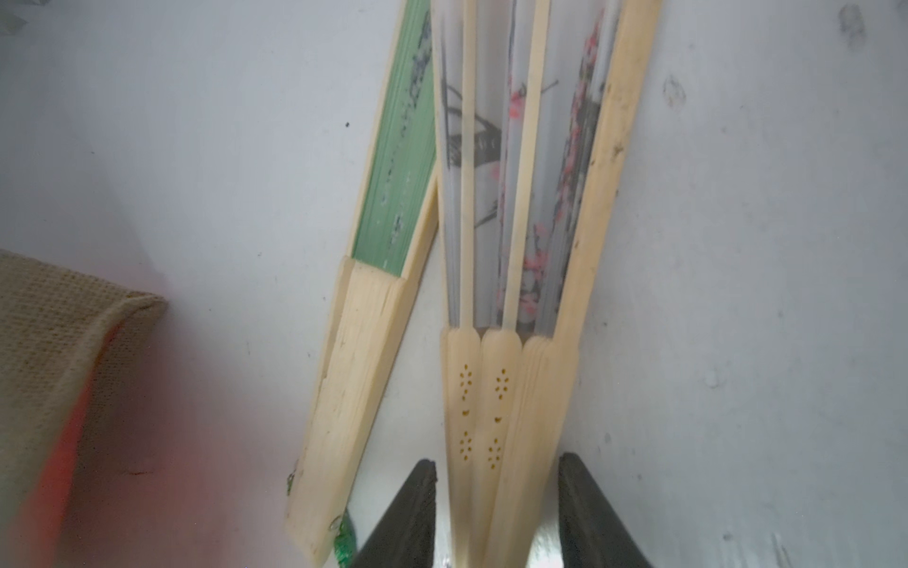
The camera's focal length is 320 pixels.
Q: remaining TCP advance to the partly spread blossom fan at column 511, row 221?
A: Approximately 1.0 inches.
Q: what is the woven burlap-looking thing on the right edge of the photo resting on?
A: the woven burlap-looking thing is actually at the left edge, on a whitish surface.
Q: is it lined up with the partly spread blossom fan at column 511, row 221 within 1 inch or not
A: No.
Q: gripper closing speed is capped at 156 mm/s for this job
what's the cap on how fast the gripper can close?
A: 156 mm/s
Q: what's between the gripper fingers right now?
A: a wooden folding fan with pink flowers
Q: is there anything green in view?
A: yes, there's a green section on one of the wooden-ribbed items.
